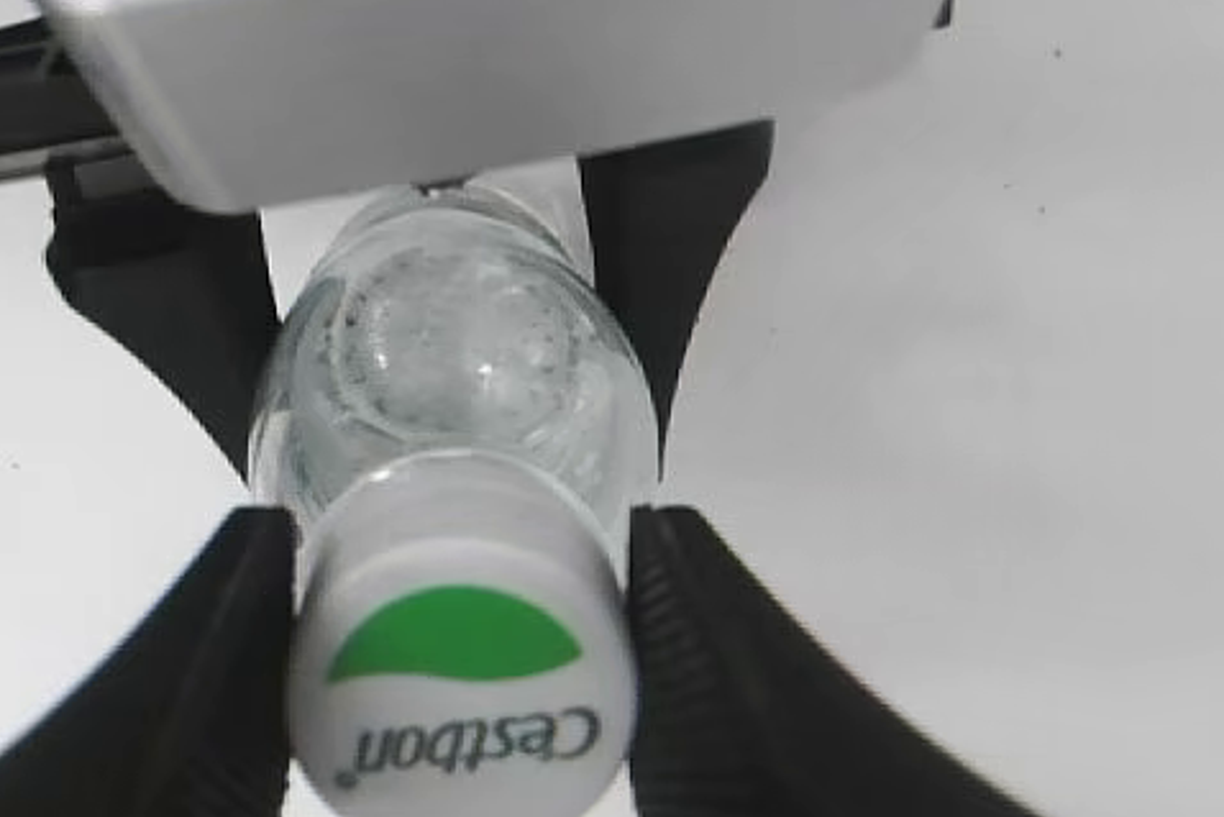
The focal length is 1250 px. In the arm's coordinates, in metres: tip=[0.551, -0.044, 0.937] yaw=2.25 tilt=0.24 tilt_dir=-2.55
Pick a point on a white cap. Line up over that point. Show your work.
White cap: at (457, 697)
Going straight down, the gripper lands at: (465, 606)
Offset right in the image ~ -0.001 m
Offset up in the image ~ -0.002 m
Image right, in the arm's axes = (cos(yaw), sin(yaw)) = (cos(2.25), sin(2.25)) = (-0.628, 0.778)
Image up, in the arm's axes = (-sin(yaw), cos(yaw)) = (-0.778, -0.628)
Move = offset right * image right + offset up * image up = -0.001 * (-0.628, 0.778) + (-0.002) * (-0.778, -0.628) = (0.002, 0.000) m
Target = tip + move = (0.551, -0.044) + (0.002, 0.000) = (0.553, -0.044) m
Length of the move = sqrt(0.002**2 + 0.000**2) = 0.002 m
Lined up to begin with (within 0.02 m)? 0.002 < 0.02, so yes
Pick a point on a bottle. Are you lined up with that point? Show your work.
Bottle: at (457, 352)
Going straight down, the gripper lands at: (465, 606)
Offset right in the image ~ 0.001 m
Offset up in the image ~ 0.017 m
Image right, in the arm's axes = (cos(yaw), sin(yaw)) = (cos(2.25), sin(2.25)) = (-0.628, 0.778)
Image up, in the arm's axes = (-sin(yaw), cos(yaw)) = (-0.778, -0.628)
Move = offset right * image right + offset up * image up = 0.001 * (-0.628, 0.778) + 0.017 * (-0.778, -0.628) = (-0.014, -0.010) m
Target = tip + move = (0.551, -0.044) + (-0.014, -0.010) = (0.537, -0.054) m
Length of the move = sqrt((-0.014)**2 + (-0.010)**2) = 0.017 m
Lined up (within 0.02 m)? 0.017 < 0.02, so yes
